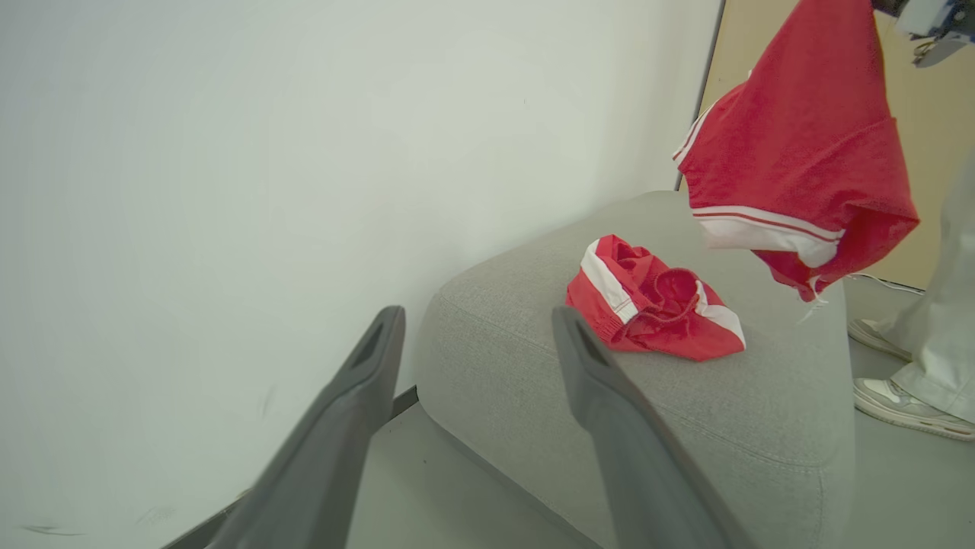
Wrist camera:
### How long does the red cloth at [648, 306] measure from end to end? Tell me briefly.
Approximately 0.189 m.

